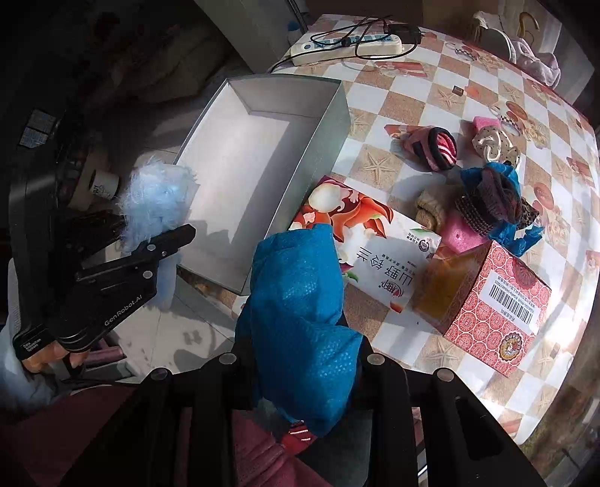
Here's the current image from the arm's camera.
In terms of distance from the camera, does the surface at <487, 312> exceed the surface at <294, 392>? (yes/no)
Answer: Yes.
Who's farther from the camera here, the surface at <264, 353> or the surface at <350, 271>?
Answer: Comparing the surface at <264, 353> with the surface at <350, 271>, the object at greater depth is the surface at <350, 271>.
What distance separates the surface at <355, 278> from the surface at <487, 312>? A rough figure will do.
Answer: A string stretched from the surface at <355, 278> to the surface at <487, 312> would measure 5 in.
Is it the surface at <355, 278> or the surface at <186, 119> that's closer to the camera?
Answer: For the surface at <355, 278> versus the surface at <186, 119>, closer to the camera is the surface at <355, 278>.
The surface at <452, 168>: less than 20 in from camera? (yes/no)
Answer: Yes.
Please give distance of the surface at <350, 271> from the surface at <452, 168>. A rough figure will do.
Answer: In the real scene, the surface at <350, 271> and the surface at <452, 168> are separated by 9 in, point to point.
